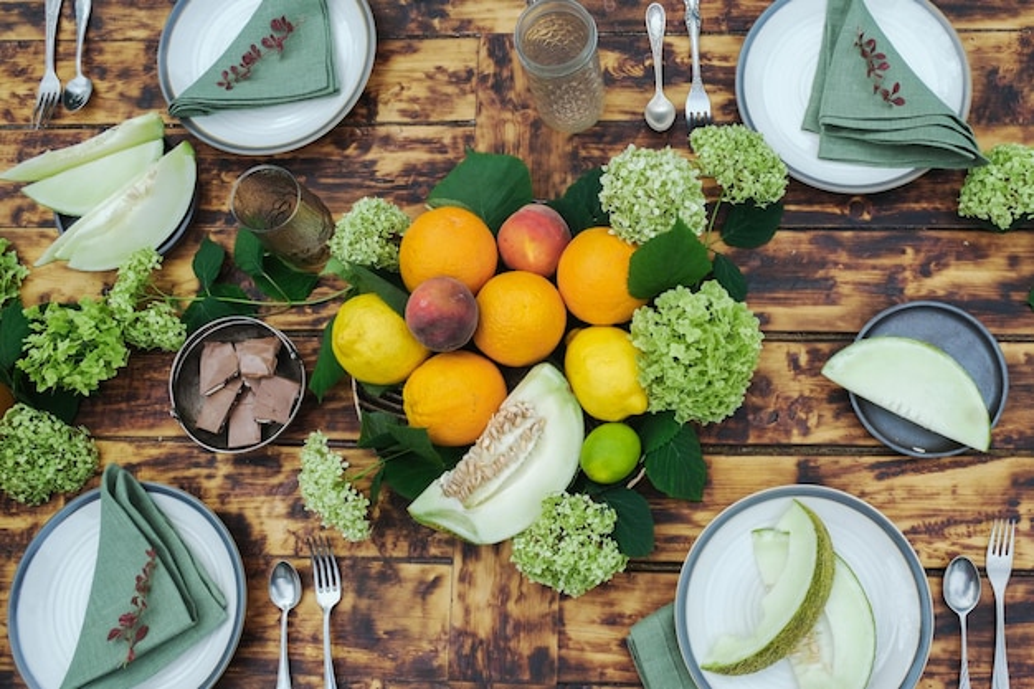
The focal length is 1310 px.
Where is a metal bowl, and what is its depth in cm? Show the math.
Pixel: (190, 379)
Edge pixels: (175, 418), (284, 336)
Apparent span = √((284 - 175)² + (418 - 336)²) = 136 px
Actual span ≈ 13.1 cm
Distance from the camera = focal length × actual span / apparent span = 1310 × 13.1 / 136 = 126.2 cm
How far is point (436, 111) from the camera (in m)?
1.347
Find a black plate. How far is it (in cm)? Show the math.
Pixel: (953, 344)
Edge pixels: (899, 451), (962, 309)
Apparent span = √((962 - 899)² + (451 - 309)²) = 155 px
Actual span ≈ 14.4 cm
Distance from the camera = focal length × actual span / apparent span = 1310 × 14.4 / 155 = 121.7 cm
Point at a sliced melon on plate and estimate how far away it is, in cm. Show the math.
Pixel: (783, 598)
Edge pixels: (742, 673), (825, 526)
Apparent span = √((825 - 742)² + (673 - 526)²) = 169 px
Actual span ≈ 14.4 cm
Distance from the camera = focal length × actual span / apparent span = 1310 × 14.4 / 169 = 111.6 cm
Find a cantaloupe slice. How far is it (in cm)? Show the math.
Pixel: (915, 385)
Edge pixels: (839, 351), (990, 423)
Apparent span = √((990 - 839)² + (423 - 351)²) = 167 px
Actual span ≈ 15.0 cm
Distance from the camera = focal length × actual span / apparent span = 1310 × 15.0 / 167 = 117.7 cm
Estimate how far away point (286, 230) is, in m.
1.247
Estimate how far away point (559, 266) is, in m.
1.163
